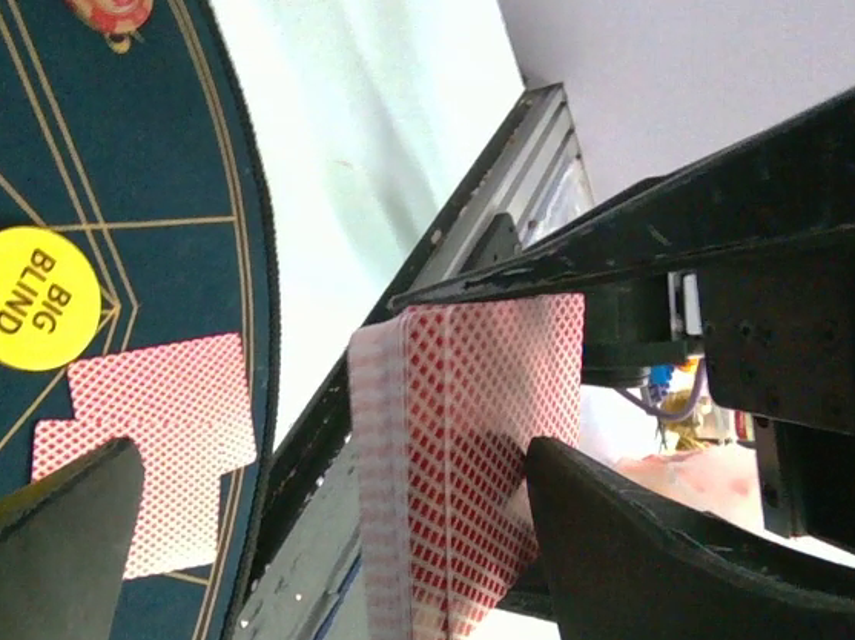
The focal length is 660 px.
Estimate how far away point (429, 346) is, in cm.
10.7
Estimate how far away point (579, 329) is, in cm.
17.0
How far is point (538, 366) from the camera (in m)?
0.148
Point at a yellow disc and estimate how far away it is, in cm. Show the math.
Position in the image: (29, 284)
Opposite edges: (29, 227), (29, 370)
Span in pixels = 370 - 227 = 143 px
Physical span ≈ 5.0 cm
Depth = focal length · physical span / span in pixels = 660 · 5.0 / 143 = 23.1 cm
